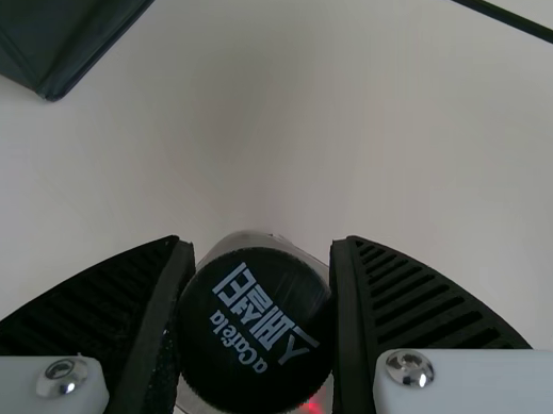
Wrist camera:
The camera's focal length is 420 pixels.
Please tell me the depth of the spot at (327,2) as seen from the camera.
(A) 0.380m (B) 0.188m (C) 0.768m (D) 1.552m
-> (A)
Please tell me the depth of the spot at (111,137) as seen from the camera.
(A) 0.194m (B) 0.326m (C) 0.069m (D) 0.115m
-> (B)
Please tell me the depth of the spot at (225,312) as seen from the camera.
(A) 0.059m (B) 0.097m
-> (B)
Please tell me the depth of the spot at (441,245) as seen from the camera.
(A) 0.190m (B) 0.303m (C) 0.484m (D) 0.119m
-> (B)
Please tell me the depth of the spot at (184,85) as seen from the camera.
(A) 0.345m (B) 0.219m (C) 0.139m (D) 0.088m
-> (A)
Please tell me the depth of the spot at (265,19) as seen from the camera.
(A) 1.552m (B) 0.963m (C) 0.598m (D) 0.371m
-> (D)
